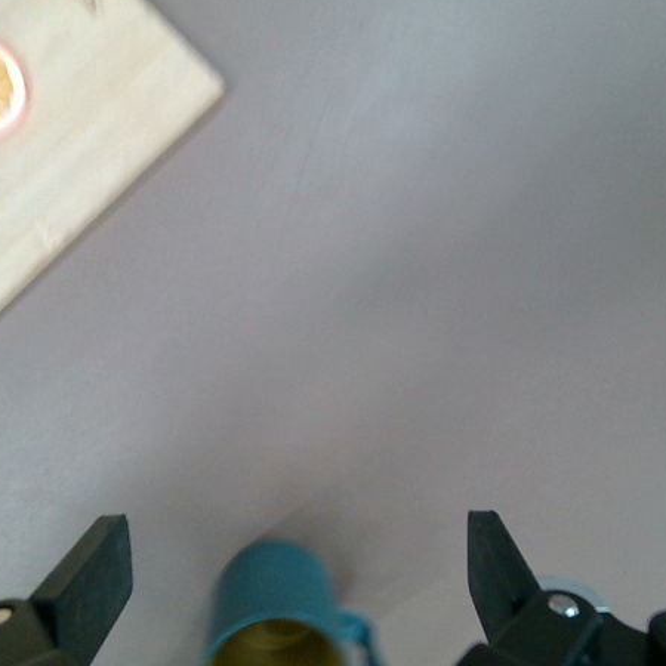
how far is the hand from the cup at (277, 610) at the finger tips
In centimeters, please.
16.2
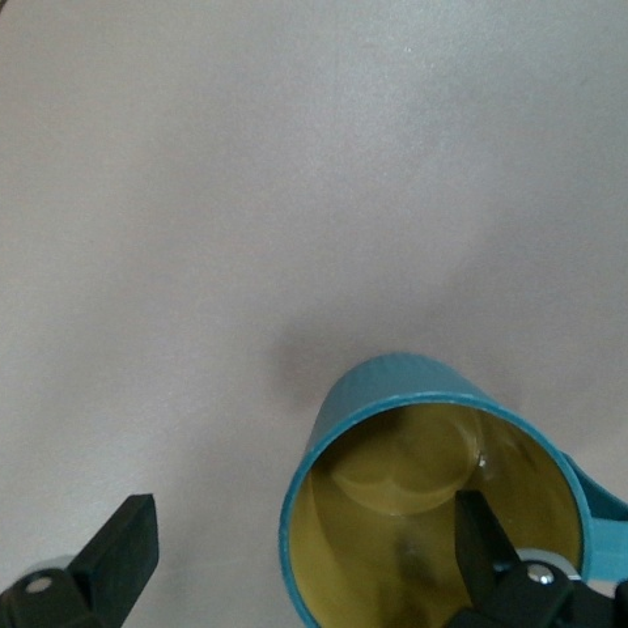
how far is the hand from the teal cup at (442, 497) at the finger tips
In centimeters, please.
7.8
